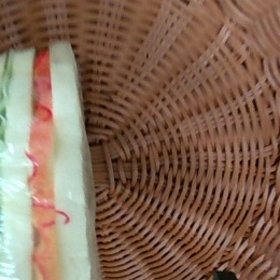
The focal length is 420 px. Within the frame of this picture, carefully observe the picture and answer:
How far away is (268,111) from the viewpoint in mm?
234

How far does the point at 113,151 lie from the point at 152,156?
0.89 inches

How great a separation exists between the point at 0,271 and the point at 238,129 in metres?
0.145

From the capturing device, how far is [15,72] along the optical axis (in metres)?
0.197

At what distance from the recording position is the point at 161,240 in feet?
0.863

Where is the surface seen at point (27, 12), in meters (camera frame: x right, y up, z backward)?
(-0.058, 0.066, -0.214)

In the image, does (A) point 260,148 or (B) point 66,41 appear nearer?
(B) point 66,41

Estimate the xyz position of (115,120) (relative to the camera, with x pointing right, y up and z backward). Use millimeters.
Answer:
(-14, 11, -236)

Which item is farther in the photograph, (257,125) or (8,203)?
(257,125)

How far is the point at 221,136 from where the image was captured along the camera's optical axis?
9.37 inches

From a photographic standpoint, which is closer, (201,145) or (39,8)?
(39,8)

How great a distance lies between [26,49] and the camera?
21.9 centimetres

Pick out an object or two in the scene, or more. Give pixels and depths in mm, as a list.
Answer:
- sandwich [36,224]: 164 mm

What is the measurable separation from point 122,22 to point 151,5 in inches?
0.68

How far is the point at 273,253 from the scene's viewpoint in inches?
9.69

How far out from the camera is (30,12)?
214 millimetres

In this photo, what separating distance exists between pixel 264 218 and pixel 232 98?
78 millimetres

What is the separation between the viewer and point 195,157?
0.795 ft
